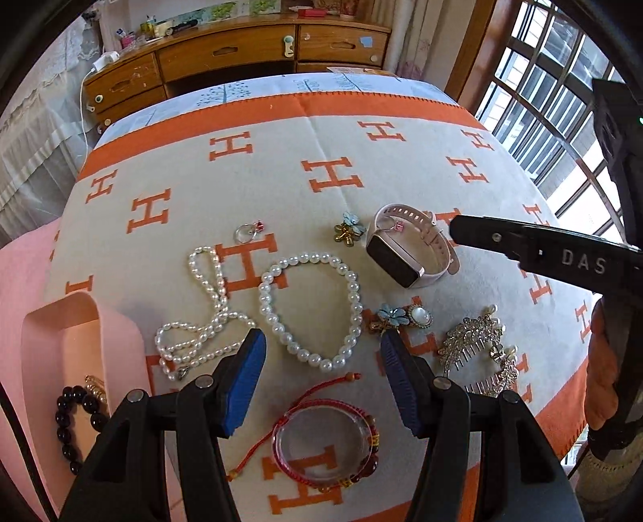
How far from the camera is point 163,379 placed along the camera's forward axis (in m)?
0.13

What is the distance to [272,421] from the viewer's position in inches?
4.97

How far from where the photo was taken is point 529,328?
0.16m

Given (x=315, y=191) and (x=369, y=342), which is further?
(x=315, y=191)

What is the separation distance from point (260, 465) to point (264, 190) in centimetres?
20.7

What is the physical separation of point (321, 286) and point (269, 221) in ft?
0.21

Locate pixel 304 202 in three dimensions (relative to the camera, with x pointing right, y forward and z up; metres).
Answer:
(-0.013, 0.196, 0.057)

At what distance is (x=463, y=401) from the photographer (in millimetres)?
62

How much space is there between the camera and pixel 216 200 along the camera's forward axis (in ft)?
0.63

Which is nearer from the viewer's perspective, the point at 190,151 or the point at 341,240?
the point at 341,240

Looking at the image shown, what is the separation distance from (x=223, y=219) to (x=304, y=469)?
0.19 metres

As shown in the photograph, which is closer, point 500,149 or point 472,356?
point 472,356

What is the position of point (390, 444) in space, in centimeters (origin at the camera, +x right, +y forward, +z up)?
(4.4, 12.3, -10.8)

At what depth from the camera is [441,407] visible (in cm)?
6.4

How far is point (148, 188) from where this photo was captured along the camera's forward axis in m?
0.20

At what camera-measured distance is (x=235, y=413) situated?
0.07m

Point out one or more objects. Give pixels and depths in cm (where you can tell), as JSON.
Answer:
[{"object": "wooden desk", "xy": [225, 52]}, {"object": "red cord bracelet", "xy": [277, 434]}, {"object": "pearl bracelet", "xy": [353, 297]}, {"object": "watch", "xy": [395, 257], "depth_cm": 15.8}, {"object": "pearl necklace", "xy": [205, 333]}, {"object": "black bead bracelet", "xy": [66, 418]}]

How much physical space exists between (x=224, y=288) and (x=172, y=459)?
12.9 centimetres
